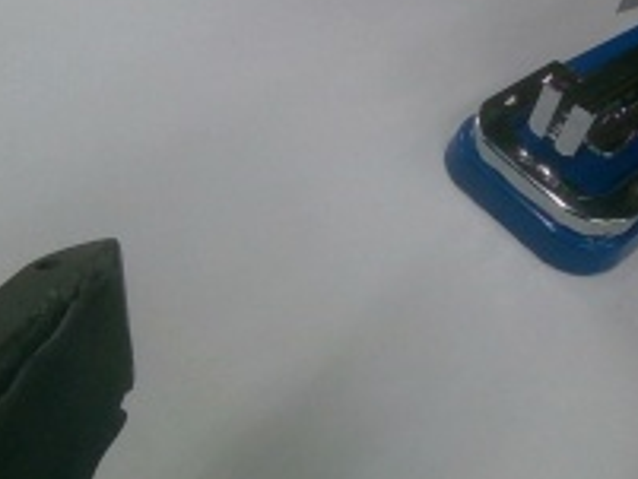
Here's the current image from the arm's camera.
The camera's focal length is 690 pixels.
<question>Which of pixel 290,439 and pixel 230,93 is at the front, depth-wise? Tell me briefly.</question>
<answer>Should be pixel 290,439.</answer>
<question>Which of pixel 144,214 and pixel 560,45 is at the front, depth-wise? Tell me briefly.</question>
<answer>Should be pixel 144,214.</answer>
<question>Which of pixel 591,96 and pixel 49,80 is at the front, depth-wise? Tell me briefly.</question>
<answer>Should be pixel 591,96.</answer>
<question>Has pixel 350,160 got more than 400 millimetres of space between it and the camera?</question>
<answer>no</answer>
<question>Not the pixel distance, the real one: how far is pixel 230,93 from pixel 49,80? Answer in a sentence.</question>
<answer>It's about 55 millimetres.</answer>
